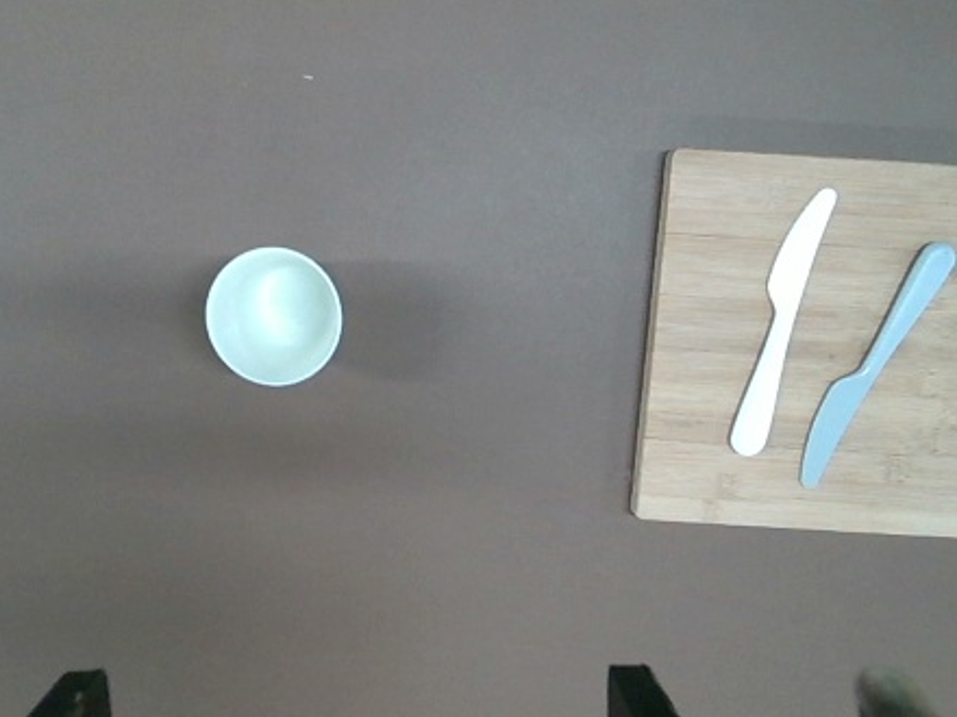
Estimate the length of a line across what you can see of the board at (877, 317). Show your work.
Real span ≈ 24.0 cm
Edges: (865, 533), (887, 160)
Span in pixels = √((887 − 865)² + (533 − 160)²) = 374 px
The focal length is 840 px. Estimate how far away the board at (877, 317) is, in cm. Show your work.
Distance = focal length × real span ÷ span in pixels = 840 × 24.0 ÷ 374 = 53.9 cm
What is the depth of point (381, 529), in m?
0.567
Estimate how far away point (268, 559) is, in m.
0.571
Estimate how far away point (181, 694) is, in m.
0.586
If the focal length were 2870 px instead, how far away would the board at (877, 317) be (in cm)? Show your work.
Distance = focal length × real span ÷ span in pixels = 2870 × 24.0 ÷ 374 = 184.2 cm
